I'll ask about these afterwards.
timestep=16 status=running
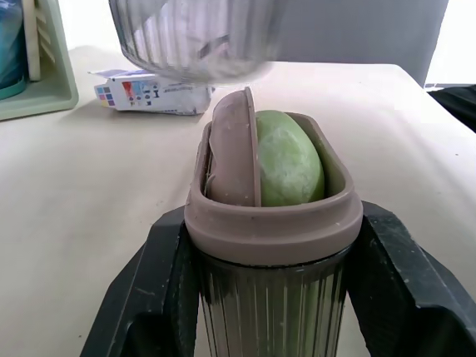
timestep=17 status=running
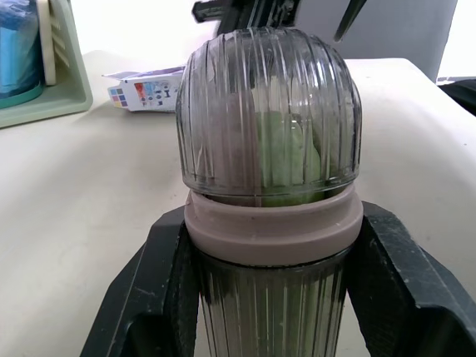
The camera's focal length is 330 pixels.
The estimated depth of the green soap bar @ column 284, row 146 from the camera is 2.5 in.
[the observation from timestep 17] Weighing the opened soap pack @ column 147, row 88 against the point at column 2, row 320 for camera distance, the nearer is the point at column 2, row 320.
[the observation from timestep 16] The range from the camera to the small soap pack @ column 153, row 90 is 14.2 in.
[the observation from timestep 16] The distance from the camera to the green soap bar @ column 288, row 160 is 2.9 in.
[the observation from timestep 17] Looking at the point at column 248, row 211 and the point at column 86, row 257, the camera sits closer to the point at column 248, row 211.
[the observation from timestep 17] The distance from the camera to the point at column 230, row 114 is 2.5 in.
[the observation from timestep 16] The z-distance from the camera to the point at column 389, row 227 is 2.7 in.
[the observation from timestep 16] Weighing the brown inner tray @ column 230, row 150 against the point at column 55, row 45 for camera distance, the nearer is the brown inner tray @ column 230, row 150.
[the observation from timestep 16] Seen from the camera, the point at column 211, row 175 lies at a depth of 3.0 in.
